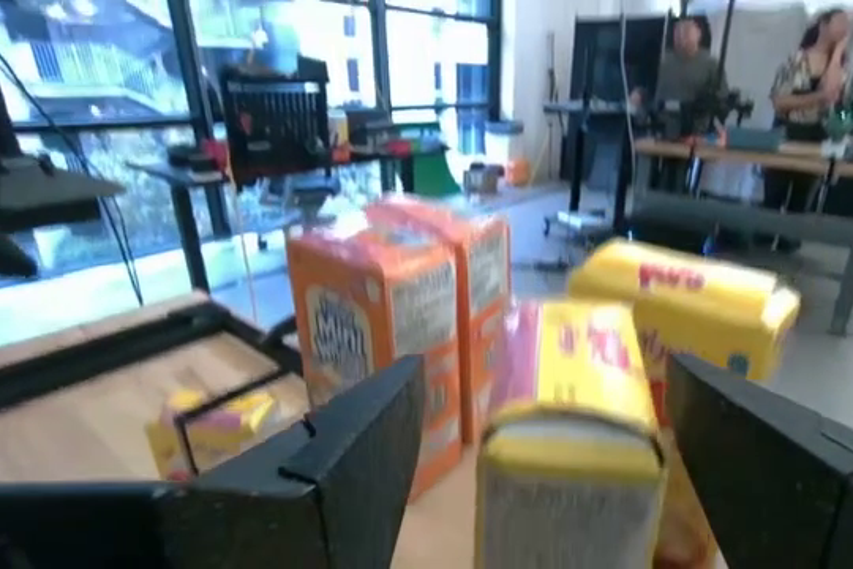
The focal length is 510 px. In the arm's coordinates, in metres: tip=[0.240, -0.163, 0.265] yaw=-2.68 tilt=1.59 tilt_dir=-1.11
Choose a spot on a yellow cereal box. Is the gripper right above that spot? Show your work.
Yellow cereal box: pixel (716, 308)
Spot straight below the gripper: (550, 394)
Error right in the picture ~ 0.058 m
Error up in the picture ~ 0.057 m
Picture right, in the arm's axes = (cos(yaw), sin(yaw)) = (cos(-2.68), sin(-2.68)) = (-0.895, -0.445)
Picture up, in the arm's axes = (-sin(yaw), cos(yaw)) = (0.445, -0.895)
Move = error right * picture right + error up * picture up = 0.058 * (-0.895, -0.445) + 0.057 * (0.445, -0.895) = (-0.027, -0.077) m
Target = tip + move = (0.240, -0.163) + (-0.027, -0.077) = (0.213, -0.240) m
Length of the move = sqrt((-0.027)**2 + (-0.077)**2) = 0.082 m
Lined up (within 0.02 m)? 0.082 >= 0.02, so no
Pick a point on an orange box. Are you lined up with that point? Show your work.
Orange box: pixel (372, 269)
Spot straight below the gripper: (550, 394)
Error right in the picture ~ -0.062 m
Error up in the picture ~ 0.096 m
Picture right, in the arm's axes = (cos(yaw), sin(yaw)) = (cos(-2.68), sin(-2.68)) = (-0.895, -0.445)
Picture up, in the arm's axes = (-sin(yaw), cos(yaw)) = (0.445, -0.895)
Move = error right * picture right + error up * picture up = -0.062 * (-0.895, -0.445) + 0.096 * (0.445, -0.895) = (0.098, -0.058) m
Target = tip + move = (0.240, -0.163) + (0.098, -0.058) = (0.338, -0.221) m
Length of the move = sqrt(0.098**2 + (-0.058)**2) = 0.114 m
Lined up (within 0.02 m)? 0.114 >= 0.02, so no
